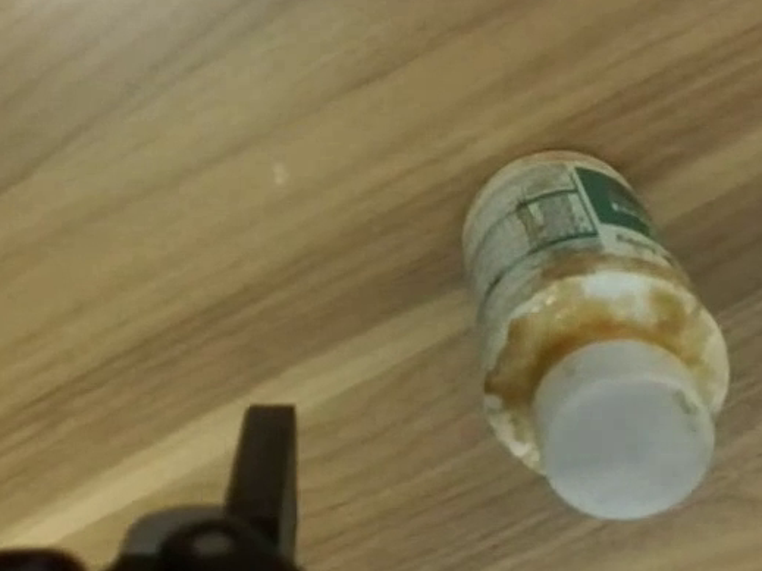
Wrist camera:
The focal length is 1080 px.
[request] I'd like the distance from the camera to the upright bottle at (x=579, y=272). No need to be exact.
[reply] 18 centimetres
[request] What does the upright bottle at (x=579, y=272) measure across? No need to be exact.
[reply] 4 centimetres
